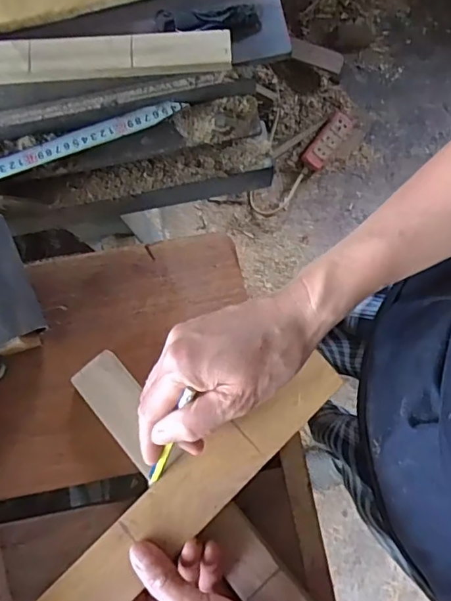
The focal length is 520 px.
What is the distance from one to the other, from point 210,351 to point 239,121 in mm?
339

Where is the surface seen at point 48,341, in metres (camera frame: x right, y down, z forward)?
(-0.141, 0.032, 0.419)

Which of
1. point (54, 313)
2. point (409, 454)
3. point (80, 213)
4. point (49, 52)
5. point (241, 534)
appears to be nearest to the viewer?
point (409, 454)

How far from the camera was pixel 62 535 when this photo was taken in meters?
0.404

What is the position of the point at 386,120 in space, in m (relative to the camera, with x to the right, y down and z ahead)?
(0.416, -0.466, 1.317)

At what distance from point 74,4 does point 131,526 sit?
48.5cm

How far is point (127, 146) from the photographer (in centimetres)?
55.4

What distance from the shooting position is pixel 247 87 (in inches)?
21.26

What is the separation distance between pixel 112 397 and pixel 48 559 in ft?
0.426

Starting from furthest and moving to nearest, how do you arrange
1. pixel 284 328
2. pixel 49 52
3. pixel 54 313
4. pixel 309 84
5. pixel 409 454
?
pixel 309 84, pixel 49 52, pixel 54 313, pixel 409 454, pixel 284 328

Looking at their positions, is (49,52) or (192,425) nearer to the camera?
(192,425)

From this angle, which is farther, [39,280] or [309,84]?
[309,84]

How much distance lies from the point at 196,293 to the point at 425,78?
1209mm

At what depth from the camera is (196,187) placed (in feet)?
1.992

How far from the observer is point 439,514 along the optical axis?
330 millimetres

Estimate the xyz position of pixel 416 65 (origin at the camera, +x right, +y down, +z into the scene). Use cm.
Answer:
(50.4, -62.2, 133.5)

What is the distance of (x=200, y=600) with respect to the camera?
1.101ft

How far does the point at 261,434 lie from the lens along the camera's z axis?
37.7cm

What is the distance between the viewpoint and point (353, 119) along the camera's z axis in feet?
4.283

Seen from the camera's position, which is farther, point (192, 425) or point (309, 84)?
point (309, 84)

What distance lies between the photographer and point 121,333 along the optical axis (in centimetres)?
42.0

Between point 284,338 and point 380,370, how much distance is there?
99 mm

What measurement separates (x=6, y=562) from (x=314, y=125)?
3.828 feet
